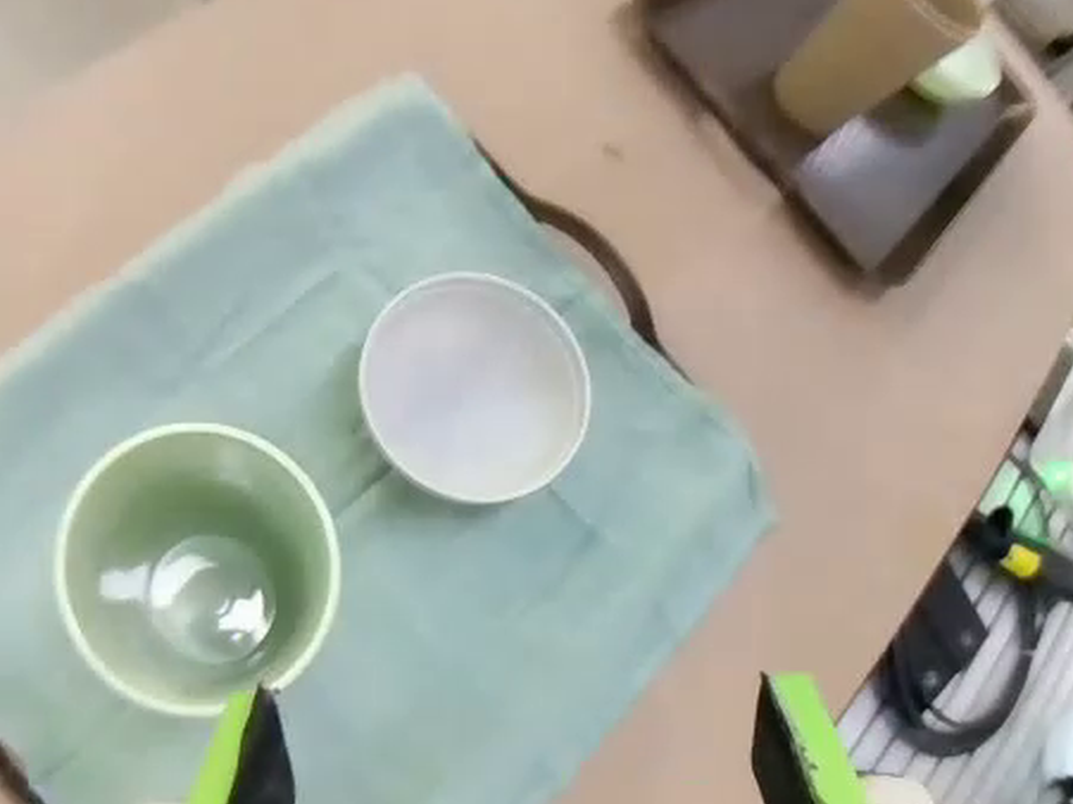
Relative to the tan cup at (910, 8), is steering to the right a move toward or away from it? Return JSON.
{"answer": "toward"}
Which side edge of the image is the tan cup not close to, right or left? Return JSON.
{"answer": "left"}
